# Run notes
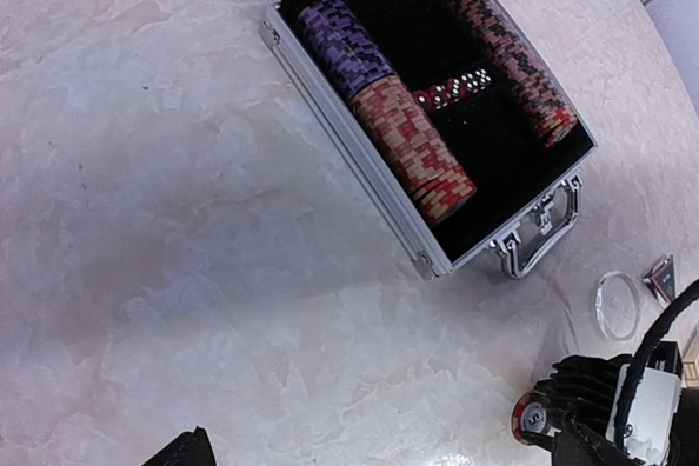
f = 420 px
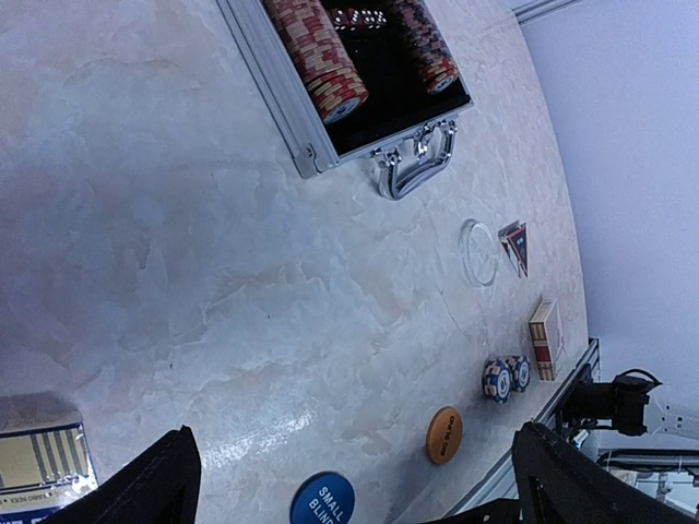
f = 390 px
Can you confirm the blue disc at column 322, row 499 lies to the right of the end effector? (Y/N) N
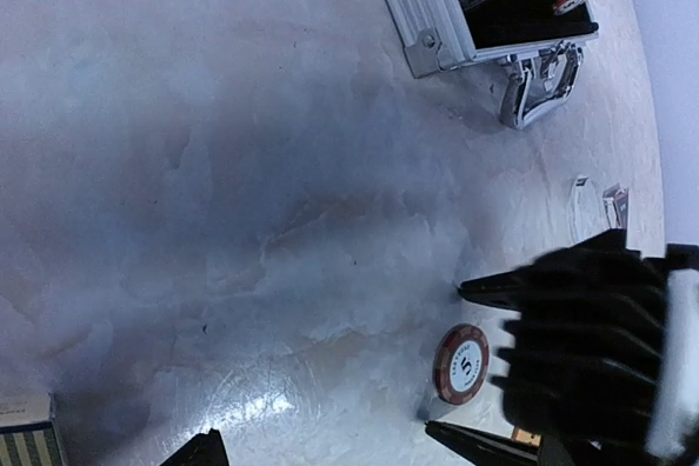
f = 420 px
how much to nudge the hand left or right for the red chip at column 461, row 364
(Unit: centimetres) 4.0cm to the right
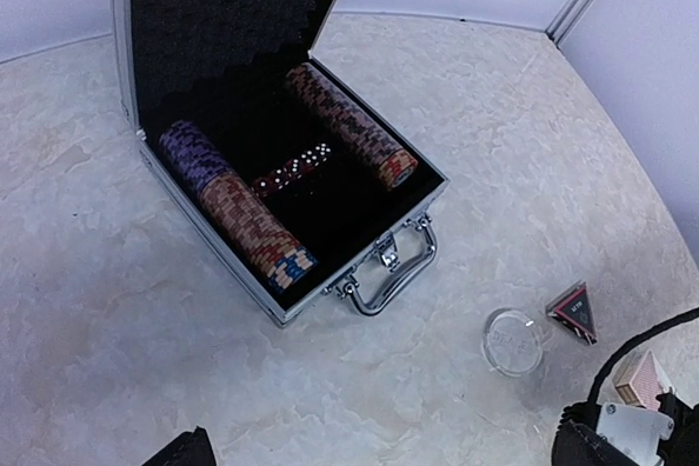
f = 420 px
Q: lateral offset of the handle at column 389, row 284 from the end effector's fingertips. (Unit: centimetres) 0.9cm to the right
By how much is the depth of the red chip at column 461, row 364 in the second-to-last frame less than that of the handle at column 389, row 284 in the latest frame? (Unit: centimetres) 15.3cm
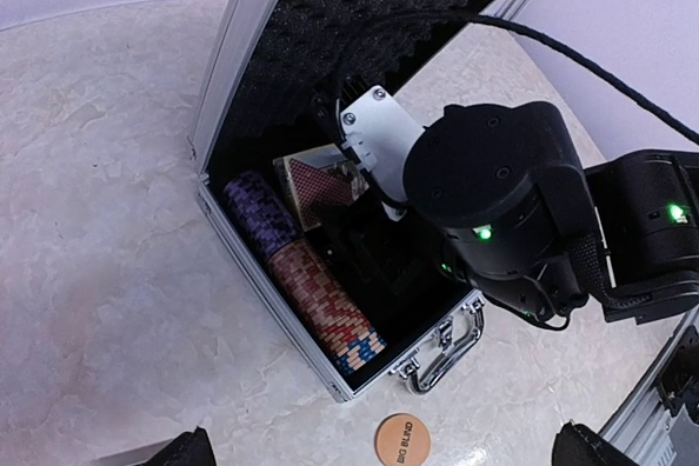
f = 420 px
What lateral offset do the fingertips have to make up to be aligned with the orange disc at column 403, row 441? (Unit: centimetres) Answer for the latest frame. 2.0cm to the right
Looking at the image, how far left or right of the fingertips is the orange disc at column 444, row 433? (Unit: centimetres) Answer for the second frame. 7.6cm to the right
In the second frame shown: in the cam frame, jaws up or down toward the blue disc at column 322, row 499 down
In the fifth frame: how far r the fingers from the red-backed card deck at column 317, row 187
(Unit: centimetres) 26.1cm
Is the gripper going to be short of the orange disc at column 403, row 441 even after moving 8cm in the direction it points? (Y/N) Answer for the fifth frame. Y
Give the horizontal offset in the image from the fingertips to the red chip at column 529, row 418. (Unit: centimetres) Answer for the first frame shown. 10.5cm to the right
